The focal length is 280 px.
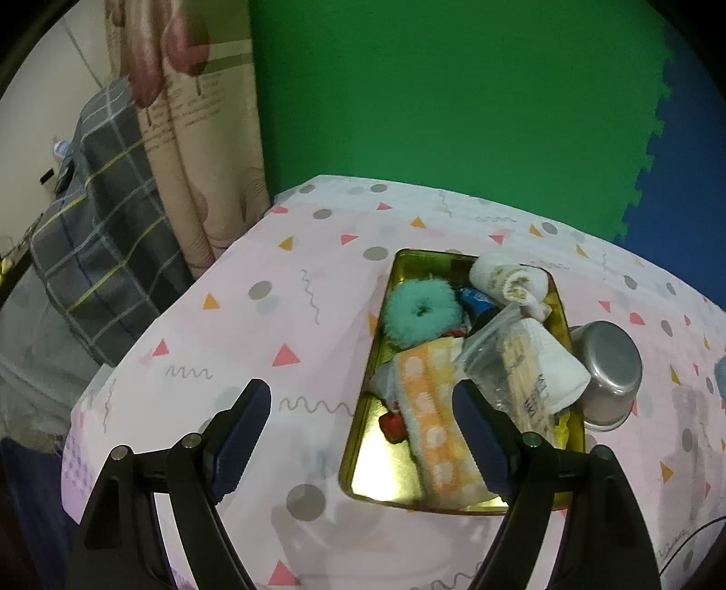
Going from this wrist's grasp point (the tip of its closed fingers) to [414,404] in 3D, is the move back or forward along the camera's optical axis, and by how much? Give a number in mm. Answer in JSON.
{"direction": "forward", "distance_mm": 57}

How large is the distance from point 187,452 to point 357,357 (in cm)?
20.3

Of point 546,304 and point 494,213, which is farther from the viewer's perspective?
point 494,213

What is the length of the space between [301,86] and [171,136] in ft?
0.909

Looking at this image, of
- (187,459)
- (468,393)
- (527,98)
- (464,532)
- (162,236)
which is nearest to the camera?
(187,459)

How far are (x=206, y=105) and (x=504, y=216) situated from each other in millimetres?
512

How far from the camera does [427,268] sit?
29.6 cm

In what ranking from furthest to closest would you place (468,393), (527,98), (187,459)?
(527,98) > (468,393) > (187,459)

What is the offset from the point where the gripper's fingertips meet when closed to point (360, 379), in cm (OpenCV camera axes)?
(-0.1, 2.9, 11.6)

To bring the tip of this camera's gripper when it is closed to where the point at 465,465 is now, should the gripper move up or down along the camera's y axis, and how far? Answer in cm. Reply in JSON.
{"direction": "down", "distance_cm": 6.7}

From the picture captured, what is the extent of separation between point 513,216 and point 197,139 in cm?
52.8

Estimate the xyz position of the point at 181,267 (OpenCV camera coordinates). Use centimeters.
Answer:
(-50.6, -11.4, 66.3)

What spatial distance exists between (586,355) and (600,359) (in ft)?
0.053

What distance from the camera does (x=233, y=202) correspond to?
45.8 cm

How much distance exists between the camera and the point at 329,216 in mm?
431

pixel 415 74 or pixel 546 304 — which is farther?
pixel 415 74

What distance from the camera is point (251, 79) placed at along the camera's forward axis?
374mm

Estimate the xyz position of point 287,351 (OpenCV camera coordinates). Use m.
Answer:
(-0.074, 0.043, 0.270)

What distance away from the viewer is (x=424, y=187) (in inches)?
18.76

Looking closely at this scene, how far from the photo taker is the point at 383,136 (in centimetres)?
44.7

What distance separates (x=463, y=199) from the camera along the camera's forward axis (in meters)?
0.443

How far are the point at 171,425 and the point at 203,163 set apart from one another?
38.3 centimetres

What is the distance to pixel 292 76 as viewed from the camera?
411 mm

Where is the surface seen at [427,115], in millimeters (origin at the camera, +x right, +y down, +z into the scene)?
(112, -328, 385)

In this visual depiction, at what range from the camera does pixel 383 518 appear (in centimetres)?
16.8

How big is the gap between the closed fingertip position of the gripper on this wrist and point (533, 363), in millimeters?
109

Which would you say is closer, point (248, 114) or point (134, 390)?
point (134, 390)
